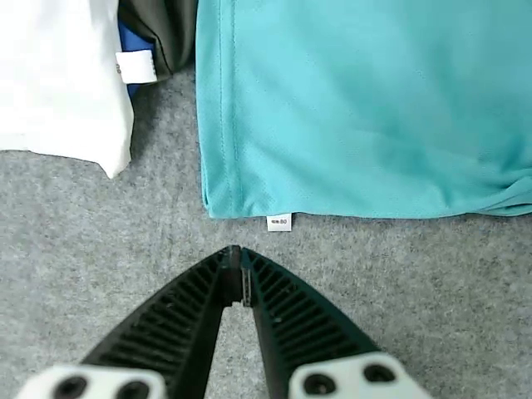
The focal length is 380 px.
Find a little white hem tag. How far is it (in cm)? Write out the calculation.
Location: (278, 222)
Endpoints: (267, 222), (291, 222)
Size in pixels = 291 - 267 = 24 px
True size ~ 1.4 cm
Distance = focal length * true size / size in pixels = 380 * 1.4 / 24 = 22.2 cm
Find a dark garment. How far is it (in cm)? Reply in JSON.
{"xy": [157, 33], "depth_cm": 18.2}
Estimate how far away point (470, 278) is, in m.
0.22
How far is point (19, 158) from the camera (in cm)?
21.8
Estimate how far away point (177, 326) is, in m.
0.09
